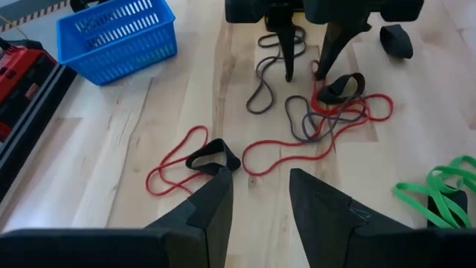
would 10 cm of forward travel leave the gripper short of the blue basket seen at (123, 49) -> yes
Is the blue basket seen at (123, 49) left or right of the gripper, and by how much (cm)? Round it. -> The sideways correction needed to align the end effector with the blue basket seen at (123, 49) is 16 cm to the left.
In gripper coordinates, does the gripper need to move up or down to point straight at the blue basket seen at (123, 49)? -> In the gripper's own frame, the vertical direction toward the blue basket seen at (123, 49) is up.
